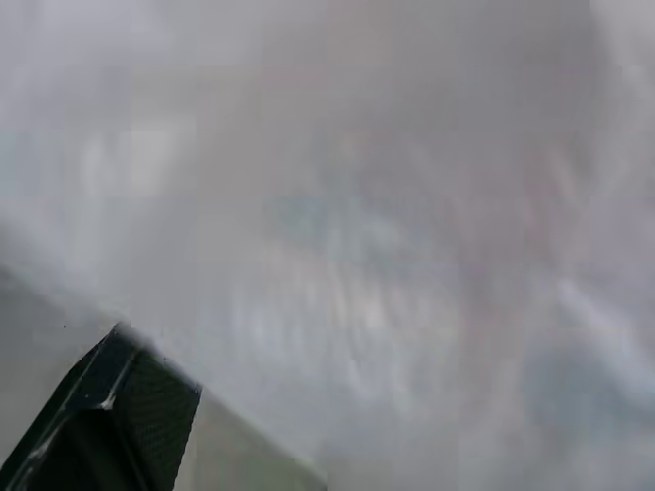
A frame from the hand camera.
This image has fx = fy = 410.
> How far away from the viewer does the spot at pixel (x=127, y=409) sit in millimeters?
About 69 mm from the camera.
> Estimate the real-world distance between the spot at pixel (x=116, y=461) and the spot at pixel (x=91, y=411). I need it in millimeters.
Close to 11 mm.
> Can you tell me whether the spot at pixel (x=91, y=411) or the spot at pixel (x=179, y=448) is closer to the camera?
Closer: the spot at pixel (x=91, y=411)
> Give me the range from the camera to the spot at pixel (x=116, y=461). I need it in millimeters.
That's 68 mm.
> Estimate depth: the spot at pixel (x=88, y=416). I need it in millimeters.
It's roughly 64 mm from the lens.
> What's the depth of the spot at pixel (x=130, y=442) in this frame in millimeters?
69 mm, roughly.
> What depth would a depth sensor at the camera report for the spot at pixel (x=105, y=402) in millimeters?
The camera is 65 mm from the spot at pixel (x=105, y=402).
